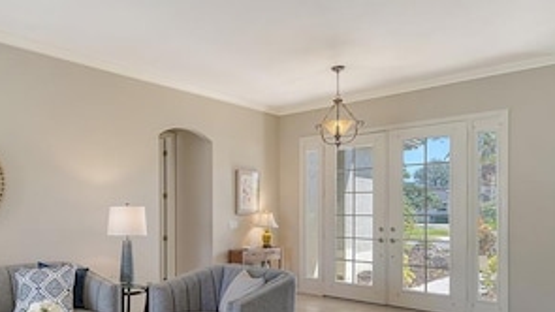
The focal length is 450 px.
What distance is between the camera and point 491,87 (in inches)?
228

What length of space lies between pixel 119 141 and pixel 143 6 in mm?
1699

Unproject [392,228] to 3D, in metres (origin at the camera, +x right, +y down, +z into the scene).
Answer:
(1.38, 0.97, 6.19)

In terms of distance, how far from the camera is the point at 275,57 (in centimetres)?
480

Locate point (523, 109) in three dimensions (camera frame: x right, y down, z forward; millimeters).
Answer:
(2495, -437, 5597)

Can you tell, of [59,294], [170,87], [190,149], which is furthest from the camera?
[190,149]

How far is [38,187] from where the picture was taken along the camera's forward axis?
12.3 feet

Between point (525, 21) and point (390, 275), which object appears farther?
point (390, 275)

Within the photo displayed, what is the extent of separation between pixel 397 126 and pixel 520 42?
1.69 meters

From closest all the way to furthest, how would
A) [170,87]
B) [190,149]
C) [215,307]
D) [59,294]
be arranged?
[59,294]
[215,307]
[170,87]
[190,149]

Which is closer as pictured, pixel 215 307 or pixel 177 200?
pixel 215 307

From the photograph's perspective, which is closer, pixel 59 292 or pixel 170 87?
pixel 59 292

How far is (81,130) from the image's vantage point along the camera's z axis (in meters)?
4.20

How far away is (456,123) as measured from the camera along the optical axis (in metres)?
5.93

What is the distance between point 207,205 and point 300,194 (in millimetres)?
1610

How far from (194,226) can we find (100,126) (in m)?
2.27

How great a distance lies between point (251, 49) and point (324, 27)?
0.76 metres

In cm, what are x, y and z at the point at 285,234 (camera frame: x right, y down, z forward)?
(4, 124, 709)

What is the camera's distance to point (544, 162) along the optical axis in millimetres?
5435

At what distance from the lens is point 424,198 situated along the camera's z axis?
602 cm

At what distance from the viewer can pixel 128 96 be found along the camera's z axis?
15.6 ft

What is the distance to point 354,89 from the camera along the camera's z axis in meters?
6.32

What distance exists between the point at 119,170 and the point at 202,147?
1721mm
